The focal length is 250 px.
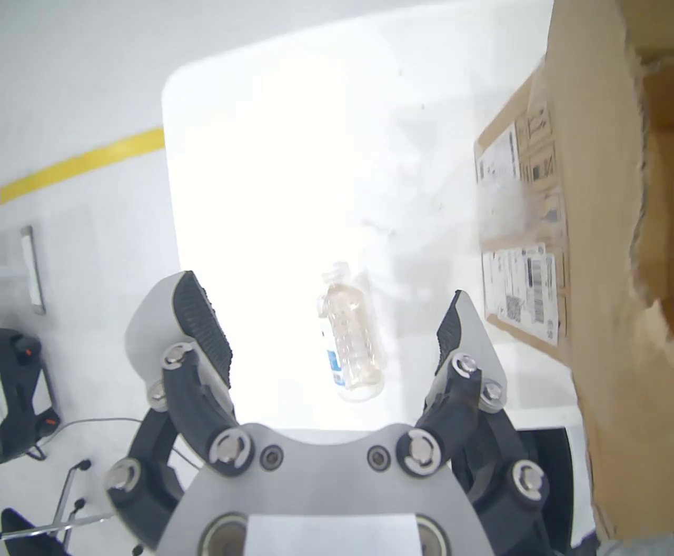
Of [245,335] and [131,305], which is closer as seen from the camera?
[245,335]

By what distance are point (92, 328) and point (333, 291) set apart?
1475 mm

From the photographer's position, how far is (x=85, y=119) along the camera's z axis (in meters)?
1.10

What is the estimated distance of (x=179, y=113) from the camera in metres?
0.38

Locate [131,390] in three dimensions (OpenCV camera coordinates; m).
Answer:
(-0.979, 0.547, 1.196)

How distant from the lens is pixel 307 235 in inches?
14.40

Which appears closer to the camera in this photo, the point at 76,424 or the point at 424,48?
the point at 424,48

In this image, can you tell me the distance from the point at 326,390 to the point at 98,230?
1.40 meters

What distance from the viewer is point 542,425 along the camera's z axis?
1.095 ft

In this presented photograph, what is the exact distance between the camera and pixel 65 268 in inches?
47.18

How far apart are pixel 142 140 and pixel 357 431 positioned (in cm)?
139.7

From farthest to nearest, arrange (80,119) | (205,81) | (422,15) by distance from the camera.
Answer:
(80,119) → (205,81) → (422,15)

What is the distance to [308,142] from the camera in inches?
13.86

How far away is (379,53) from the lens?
323 millimetres

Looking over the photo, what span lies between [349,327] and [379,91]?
1.075ft

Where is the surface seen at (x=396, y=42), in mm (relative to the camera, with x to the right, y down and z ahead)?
(91, -318, 318)

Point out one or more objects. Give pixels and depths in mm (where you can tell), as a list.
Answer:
- bottle [350, 343]: 371 mm
- box wall [605, 211]

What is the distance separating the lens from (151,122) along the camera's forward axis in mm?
1049
